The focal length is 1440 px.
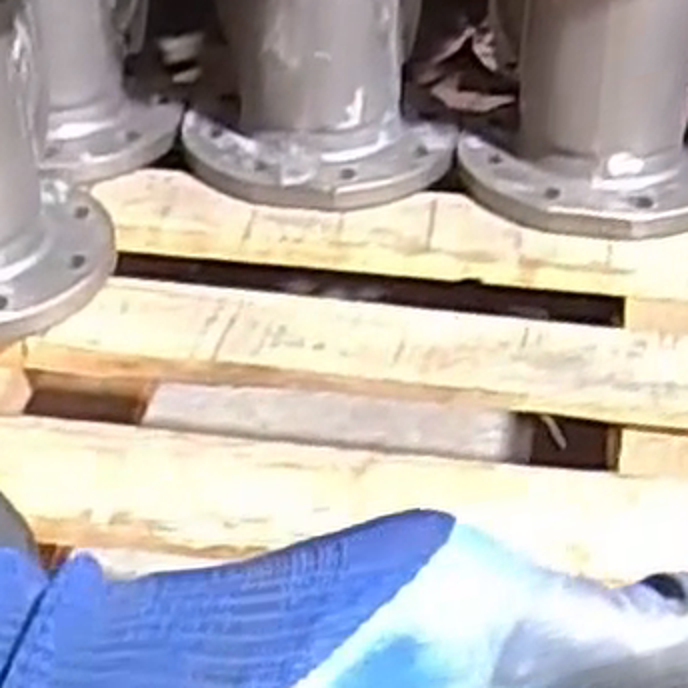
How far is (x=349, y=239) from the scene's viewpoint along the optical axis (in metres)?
0.933

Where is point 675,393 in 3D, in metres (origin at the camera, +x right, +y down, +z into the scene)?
(0.183, 0.027, 0.795)

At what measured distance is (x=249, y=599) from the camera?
0.760 feet

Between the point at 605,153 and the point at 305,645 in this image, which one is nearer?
the point at 305,645

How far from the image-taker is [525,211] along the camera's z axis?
928 millimetres

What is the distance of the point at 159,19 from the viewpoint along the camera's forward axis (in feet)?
3.849

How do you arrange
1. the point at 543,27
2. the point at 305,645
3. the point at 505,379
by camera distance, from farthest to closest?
the point at 543,27
the point at 505,379
the point at 305,645

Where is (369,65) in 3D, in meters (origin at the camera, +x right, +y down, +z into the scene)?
(0.016, -0.180, 0.943)

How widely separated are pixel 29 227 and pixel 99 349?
93 millimetres

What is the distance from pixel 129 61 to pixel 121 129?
8.3cm

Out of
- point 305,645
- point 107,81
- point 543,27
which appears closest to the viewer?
point 305,645

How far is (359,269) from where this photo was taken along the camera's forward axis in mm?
924

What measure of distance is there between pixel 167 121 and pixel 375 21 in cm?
17.5

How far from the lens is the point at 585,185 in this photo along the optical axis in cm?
93.5

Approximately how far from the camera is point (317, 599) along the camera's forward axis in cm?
22.7

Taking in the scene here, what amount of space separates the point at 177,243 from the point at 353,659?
745 mm

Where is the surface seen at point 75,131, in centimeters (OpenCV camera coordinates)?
(-18.2, -14.4, 98.8)

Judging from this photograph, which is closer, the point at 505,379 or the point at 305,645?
the point at 305,645

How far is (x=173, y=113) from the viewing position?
101.3 centimetres

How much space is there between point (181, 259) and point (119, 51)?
197 mm

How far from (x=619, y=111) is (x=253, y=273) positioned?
25.4 centimetres

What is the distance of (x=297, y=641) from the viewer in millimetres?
217

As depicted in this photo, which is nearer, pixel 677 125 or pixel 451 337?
pixel 451 337
